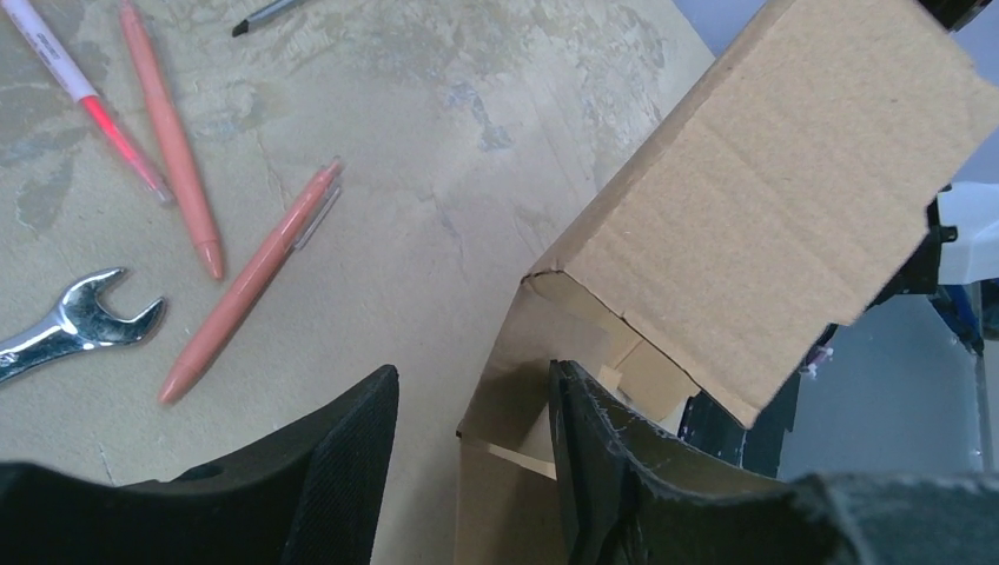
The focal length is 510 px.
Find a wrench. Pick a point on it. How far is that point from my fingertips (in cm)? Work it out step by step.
Where the fingertips would meet: pixel (480, 370), depth ≈ 14.8 cm
Wrench: pixel (78, 328), depth ≈ 19.8 cm
Forward = object depth - fingertip depth = 19.8 - 14.8 = 5.0 cm
Right of the fingertips ≈ -16.2 cm
Down from the fingertips ≈ -0.8 cm
Distance = √(forward² + right² + down²) = √(5.0² + (-16.2)² + (-0.8)²) = 17.0 cm
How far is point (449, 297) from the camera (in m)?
0.30
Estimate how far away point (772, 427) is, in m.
0.44
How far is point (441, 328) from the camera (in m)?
0.29
